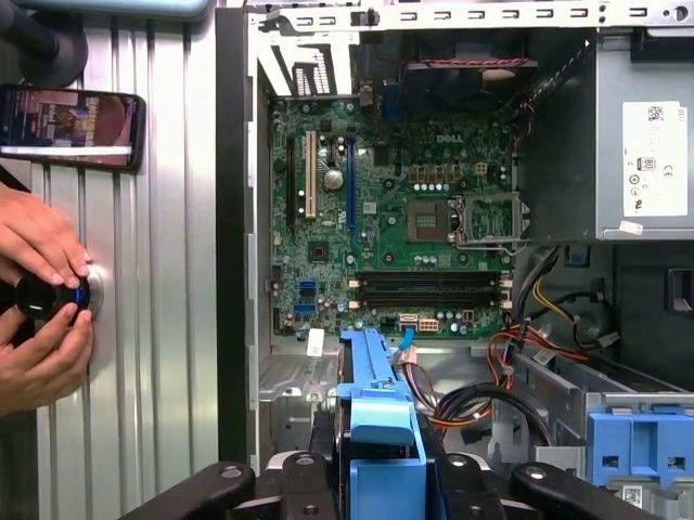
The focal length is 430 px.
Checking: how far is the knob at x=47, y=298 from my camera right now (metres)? 0.423m.
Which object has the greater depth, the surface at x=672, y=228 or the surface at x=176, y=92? The surface at x=176, y=92.
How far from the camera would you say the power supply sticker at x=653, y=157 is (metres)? 0.290m.
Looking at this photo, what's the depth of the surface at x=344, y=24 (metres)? 0.281m.
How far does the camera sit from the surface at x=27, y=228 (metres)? 0.420m.
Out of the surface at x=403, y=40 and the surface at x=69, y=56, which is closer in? The surface at x=403, y=40.
